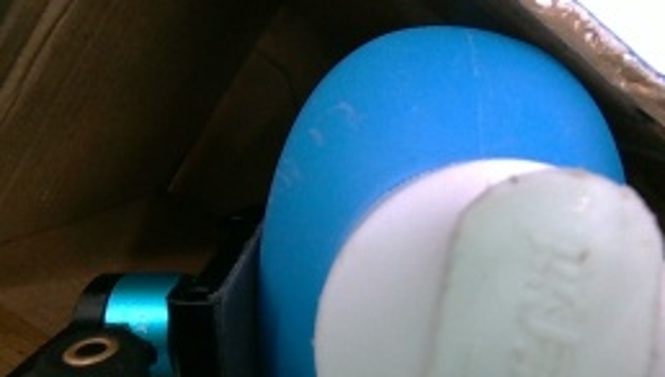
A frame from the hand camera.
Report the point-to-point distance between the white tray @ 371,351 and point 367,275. I can't answer that: there isn't a white tray in the photo.
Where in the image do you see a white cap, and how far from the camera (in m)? 498,336, 0.057 m
